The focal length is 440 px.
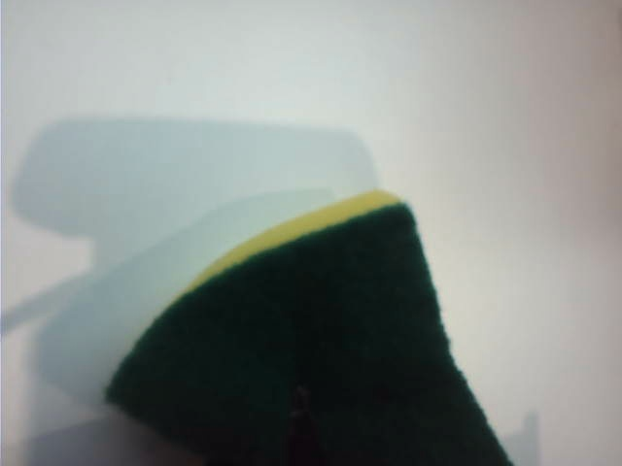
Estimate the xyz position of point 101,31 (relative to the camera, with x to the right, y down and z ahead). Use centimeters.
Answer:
(-4.7, -4.4, 9.6)

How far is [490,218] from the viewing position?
13.5cm

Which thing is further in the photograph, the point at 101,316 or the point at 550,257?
the point at 550,257

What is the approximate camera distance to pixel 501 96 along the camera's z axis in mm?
139

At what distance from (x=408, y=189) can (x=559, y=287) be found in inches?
2.53

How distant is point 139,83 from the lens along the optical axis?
0.324 ft

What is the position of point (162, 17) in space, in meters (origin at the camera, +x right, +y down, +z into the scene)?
(-0.036, -0.049, 0.101)

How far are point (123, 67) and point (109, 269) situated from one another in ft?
0.15

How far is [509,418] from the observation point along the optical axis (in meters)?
0.14

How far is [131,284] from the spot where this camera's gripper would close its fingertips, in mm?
42

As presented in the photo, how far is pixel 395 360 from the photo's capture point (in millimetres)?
87

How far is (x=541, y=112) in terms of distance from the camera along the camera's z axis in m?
0.14

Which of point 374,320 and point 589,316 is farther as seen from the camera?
point 589,316

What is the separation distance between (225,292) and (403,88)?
3.18 inches

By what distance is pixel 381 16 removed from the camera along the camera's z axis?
12.3 cm

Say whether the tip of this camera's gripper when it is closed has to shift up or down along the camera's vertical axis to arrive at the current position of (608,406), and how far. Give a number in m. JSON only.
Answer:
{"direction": "down", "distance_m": 0.021}

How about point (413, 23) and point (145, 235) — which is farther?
point (413, 23)

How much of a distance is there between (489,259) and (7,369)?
0.408 feet

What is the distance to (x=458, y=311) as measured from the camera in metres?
0.13

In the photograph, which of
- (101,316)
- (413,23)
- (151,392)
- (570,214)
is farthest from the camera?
(570,214)

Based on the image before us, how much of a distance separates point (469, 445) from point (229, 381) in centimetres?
5.4

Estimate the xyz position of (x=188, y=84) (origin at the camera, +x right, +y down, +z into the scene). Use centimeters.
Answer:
(-3.0, -3.5, 10.3)

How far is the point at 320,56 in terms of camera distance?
11.6cm

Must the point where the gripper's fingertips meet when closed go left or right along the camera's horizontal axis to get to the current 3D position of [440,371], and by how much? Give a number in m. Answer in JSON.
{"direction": "right", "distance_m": 0.035}

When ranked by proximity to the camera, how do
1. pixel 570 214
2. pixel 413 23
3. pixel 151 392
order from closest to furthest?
pixel 151 392 → pixel 413 23 → pixel 570 214

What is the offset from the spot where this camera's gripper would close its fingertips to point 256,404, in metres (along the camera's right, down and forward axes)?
(-0.002, -0.008, -0.018)
